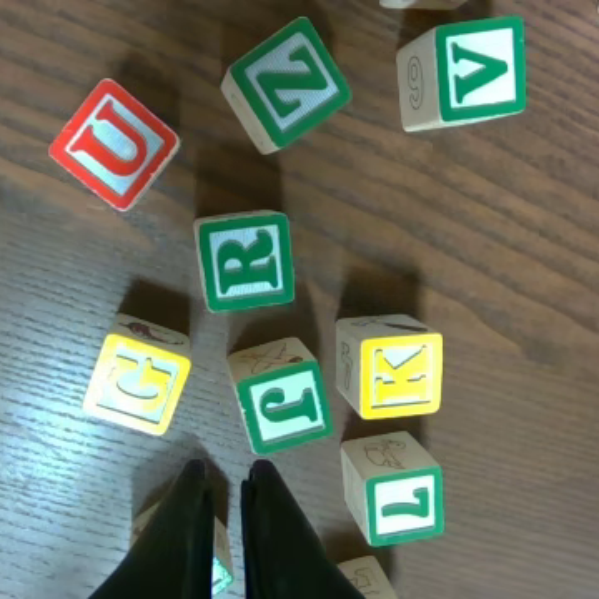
The way the yellow block @ (140, 373) must go, vertically in the frame, to land at the cube @ (461, 65) is up.
Moving the yellow block @ (140, 373) over to the cube @ (461, 65) requires a horizontal shift in the frame to the right.
